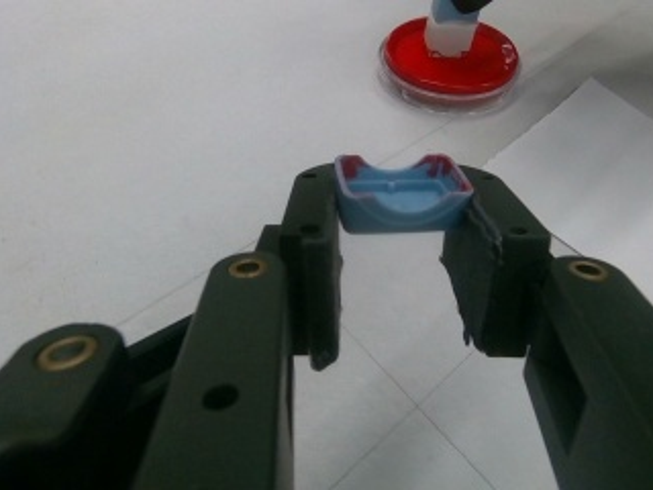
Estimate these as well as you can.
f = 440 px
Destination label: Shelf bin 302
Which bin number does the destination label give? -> Bin 302
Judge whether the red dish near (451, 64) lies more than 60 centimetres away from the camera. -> no
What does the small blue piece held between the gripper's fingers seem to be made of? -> It seems to be made of plastic.
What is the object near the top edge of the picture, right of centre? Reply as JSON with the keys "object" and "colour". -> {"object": "round shallow dish", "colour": "red"}
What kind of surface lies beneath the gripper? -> It is a flat, whitish surface with thin straight lines across it.
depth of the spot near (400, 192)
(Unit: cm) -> 10.3 centimetres
